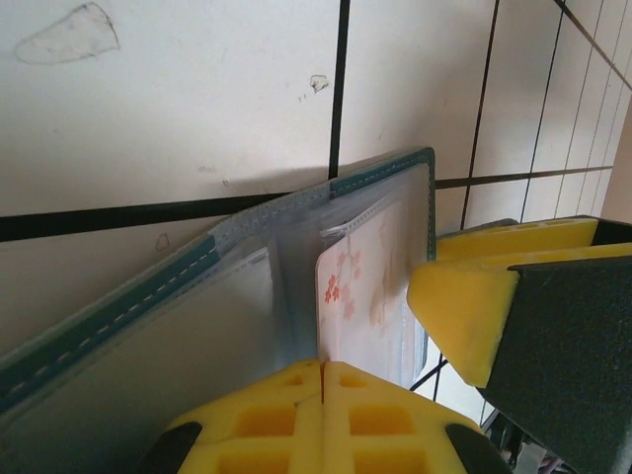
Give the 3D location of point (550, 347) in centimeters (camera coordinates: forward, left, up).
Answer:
(9.6, -5.8, -2.7)

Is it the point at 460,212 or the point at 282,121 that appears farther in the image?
the point at 460,212

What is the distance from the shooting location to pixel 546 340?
0.315ft

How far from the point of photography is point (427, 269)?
0.127 metres

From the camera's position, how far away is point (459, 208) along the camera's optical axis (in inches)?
7.27

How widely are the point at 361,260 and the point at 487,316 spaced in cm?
3.8

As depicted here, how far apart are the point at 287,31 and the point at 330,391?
0.080m

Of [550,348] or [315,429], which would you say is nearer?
[315,429]

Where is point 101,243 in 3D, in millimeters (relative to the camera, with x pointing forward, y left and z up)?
(71, 39, -1)

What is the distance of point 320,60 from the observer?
100mm

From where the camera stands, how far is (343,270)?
110mm

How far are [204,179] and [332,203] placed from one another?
0.039 metres

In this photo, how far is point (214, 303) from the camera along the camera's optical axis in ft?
0.290

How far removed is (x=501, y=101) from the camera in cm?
19.3

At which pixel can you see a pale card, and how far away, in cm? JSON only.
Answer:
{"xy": [365, 286], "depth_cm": 12.3}

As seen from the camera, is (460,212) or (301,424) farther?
(460,212)

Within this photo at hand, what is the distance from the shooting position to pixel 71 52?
6.1 cm
